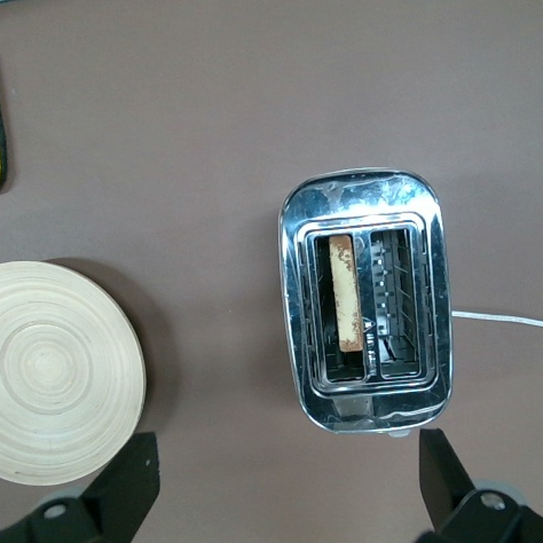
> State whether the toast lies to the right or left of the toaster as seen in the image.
left
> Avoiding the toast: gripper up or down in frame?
down
